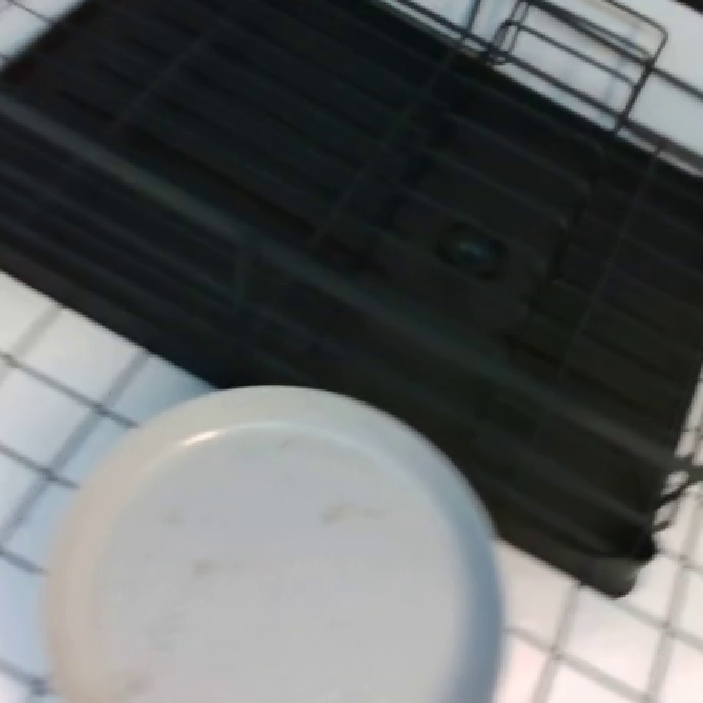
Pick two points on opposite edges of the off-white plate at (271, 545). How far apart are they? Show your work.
Physical size ~ 19.4 cm
Opposite edges: (57, 544), (491, 544)
Size in pixels = 491 - 57 = 434 px
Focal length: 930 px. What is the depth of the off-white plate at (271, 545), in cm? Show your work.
Distance from the camera = focal length * physical size / size in pixels = 930 * 19.4 / 434 = 41.6 cm
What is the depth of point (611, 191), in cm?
64.3
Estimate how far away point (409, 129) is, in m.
0.622
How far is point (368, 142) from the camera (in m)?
0.606
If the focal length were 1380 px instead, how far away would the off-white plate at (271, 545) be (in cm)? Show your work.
Distance from the camera = focal length * physical size / size in pixels = 1380 * 19.4 / 434 = 61.7 cm
